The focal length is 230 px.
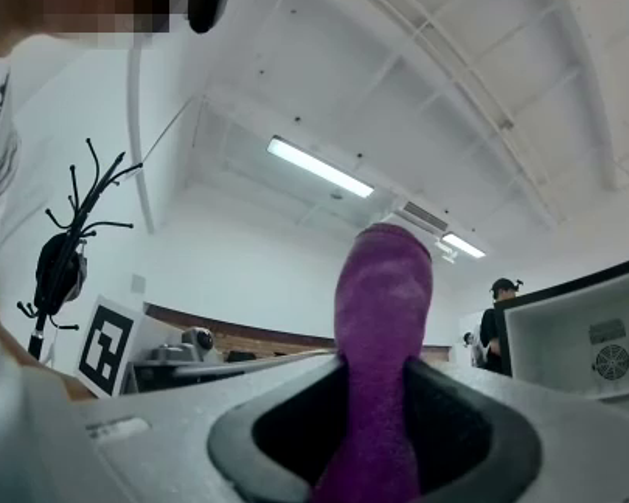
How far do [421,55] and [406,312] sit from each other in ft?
8.20

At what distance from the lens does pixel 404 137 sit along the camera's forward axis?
2535 mm

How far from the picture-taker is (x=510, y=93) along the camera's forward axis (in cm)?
165.0

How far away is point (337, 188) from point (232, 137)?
1551 mm

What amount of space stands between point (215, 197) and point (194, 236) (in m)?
0.67

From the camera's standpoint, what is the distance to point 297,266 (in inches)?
145.79

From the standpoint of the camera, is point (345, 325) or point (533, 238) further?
point (533, 238)

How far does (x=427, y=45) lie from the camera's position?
1.48 meters

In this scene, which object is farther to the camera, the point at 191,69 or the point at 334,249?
the point at 334,249

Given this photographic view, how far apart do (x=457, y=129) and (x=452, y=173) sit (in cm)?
71.9

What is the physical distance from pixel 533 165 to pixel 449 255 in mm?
2047

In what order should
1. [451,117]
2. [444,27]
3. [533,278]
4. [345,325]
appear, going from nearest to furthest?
[345,325] < [444,27] < [451,117] < [533,278]

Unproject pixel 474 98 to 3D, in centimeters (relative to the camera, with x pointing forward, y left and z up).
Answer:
(172.8, -154.8, 158.5)

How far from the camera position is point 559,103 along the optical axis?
4.723 ft

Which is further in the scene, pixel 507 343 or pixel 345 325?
pixel 507 343

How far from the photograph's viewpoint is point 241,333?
3133 mm

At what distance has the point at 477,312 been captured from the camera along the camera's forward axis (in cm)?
420.0

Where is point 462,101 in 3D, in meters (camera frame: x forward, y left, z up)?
(1.857, -1.478, 1.607)

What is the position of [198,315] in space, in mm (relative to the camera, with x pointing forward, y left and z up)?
(2981, 1503, -815)

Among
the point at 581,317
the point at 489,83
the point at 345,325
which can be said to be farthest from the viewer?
the point at 489,83

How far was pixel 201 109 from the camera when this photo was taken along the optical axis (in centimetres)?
243.1

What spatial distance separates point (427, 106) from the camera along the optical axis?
210.3cm

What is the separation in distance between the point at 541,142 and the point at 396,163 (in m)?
2.05
